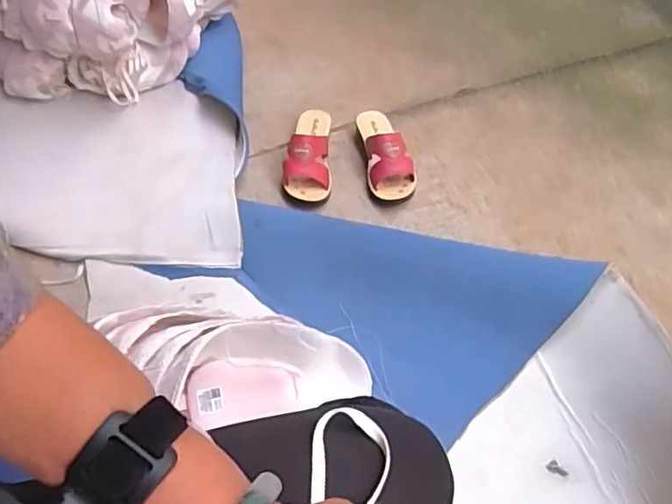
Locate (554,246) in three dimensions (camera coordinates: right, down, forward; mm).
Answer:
(376, -10, 992)

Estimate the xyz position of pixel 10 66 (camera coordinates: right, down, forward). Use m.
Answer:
(-0.616, -0.352, 1.096)

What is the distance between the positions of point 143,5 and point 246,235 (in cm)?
52.6

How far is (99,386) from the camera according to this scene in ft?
0.893

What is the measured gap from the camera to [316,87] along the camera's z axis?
1216 millimetres

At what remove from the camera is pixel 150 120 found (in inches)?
43.66

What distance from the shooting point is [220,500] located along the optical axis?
258 mm

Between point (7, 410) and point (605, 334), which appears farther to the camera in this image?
point (605, 334)

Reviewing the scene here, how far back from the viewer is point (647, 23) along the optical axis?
1.505m

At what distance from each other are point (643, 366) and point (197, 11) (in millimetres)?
954

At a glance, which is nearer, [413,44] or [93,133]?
[93,133]

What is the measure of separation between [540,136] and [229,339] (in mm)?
839

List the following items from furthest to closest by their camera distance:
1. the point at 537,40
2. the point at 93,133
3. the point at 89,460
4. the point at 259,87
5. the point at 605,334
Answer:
1. the point at 537,40
2. the point at 259,87
3. the point at 93,133
4. the point at 605,334
5. the point at 89,460

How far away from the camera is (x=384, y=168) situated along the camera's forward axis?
40.01 inches

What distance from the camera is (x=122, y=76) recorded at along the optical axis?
112.3 cm

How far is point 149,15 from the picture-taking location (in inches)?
44.46

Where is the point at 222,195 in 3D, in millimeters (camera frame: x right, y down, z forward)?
(-189, -94, 966)

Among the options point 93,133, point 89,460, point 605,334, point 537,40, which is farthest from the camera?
point 537,40

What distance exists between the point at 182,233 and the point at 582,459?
679 millimetres

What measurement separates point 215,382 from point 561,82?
106.7 centimetres

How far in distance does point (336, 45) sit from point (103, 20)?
50.3 centimetres

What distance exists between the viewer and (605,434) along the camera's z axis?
771mm

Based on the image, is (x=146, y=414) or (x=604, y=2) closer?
(x=146, y=414)
